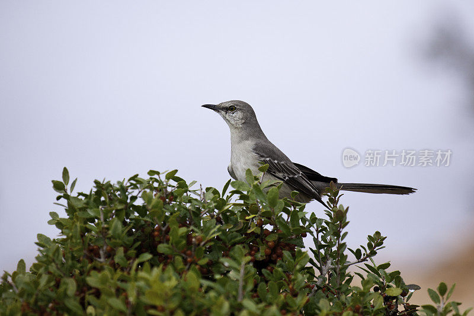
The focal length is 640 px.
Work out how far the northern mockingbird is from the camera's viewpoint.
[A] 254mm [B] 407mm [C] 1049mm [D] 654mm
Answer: D
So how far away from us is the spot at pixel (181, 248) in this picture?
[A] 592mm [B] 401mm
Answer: B
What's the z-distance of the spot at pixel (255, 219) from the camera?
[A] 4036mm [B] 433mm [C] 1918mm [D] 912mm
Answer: B
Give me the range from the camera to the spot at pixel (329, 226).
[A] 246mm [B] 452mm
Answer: B
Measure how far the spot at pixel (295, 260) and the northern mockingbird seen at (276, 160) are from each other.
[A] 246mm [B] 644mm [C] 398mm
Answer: A
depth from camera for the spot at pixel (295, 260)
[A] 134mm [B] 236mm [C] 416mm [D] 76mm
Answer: C
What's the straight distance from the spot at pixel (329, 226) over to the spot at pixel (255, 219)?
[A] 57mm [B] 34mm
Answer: A
